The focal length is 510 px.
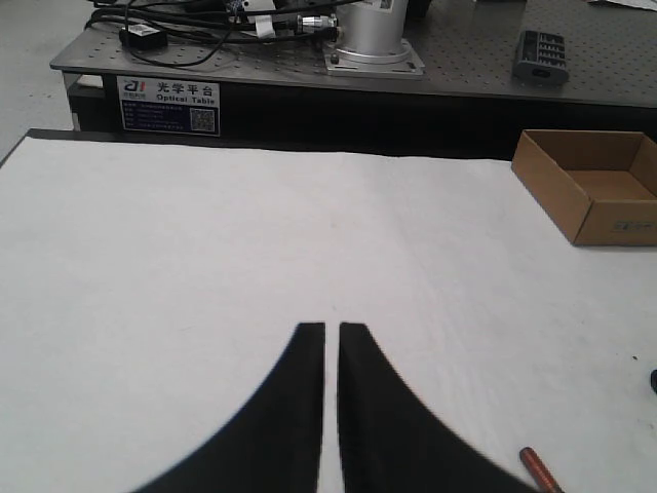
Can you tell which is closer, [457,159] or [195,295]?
[195,295]

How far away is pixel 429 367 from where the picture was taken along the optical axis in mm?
348

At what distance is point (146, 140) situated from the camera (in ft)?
1.88

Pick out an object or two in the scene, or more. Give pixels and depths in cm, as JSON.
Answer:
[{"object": "box", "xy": [617, 220], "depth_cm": 46.7}]

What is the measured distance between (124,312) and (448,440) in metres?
0.33

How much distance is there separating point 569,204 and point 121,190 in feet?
1.39

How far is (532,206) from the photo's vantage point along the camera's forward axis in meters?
0.53

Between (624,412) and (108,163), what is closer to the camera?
(624,412)

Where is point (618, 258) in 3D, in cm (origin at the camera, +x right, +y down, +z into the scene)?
(26.6, 3.1, 47.1)

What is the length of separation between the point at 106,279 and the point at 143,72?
0.955ft

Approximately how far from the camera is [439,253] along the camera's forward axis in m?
0.45

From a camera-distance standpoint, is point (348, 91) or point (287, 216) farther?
point (348, 91)

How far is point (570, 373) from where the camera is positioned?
356 millimetres

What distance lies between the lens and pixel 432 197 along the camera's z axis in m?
0.53

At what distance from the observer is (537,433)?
31.5 cm

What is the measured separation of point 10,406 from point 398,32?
0.57m

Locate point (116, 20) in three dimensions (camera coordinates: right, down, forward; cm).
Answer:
(-27.8, -26.8, 67.0)

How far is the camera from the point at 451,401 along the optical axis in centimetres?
32.8
